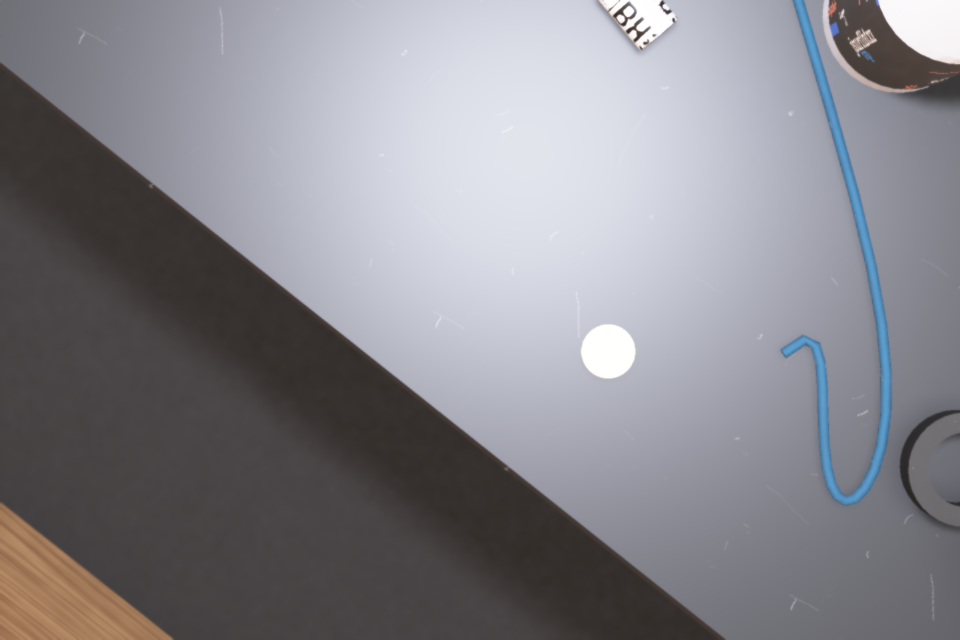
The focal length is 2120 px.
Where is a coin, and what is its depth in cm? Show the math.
Location: (608, 351)
Opposite edges: (582, 351), (634, 351)
Span in pixels = 634 - 582 = 52 px
Actual span ≈ 2.3 cm
Depth = focal length * actual span / span in pixels = 2120 * 2.3 / 52 = 93.8 cm
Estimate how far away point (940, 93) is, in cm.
92.5
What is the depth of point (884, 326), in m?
0.922
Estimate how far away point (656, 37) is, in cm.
90.9
